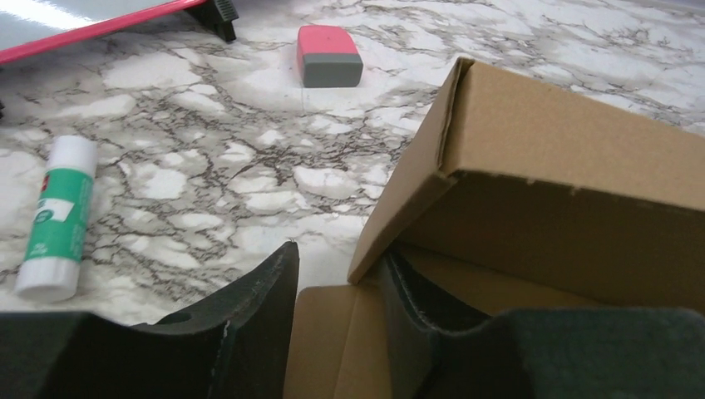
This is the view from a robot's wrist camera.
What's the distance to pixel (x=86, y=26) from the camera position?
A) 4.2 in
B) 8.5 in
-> B
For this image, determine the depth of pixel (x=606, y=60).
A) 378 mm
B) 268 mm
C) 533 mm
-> A
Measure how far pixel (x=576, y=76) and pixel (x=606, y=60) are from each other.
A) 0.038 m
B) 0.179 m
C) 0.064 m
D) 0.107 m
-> C
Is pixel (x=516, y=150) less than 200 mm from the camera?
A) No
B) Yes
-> B
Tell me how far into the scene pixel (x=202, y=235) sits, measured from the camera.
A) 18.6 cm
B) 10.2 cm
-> A
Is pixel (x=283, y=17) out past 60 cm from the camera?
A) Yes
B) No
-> B
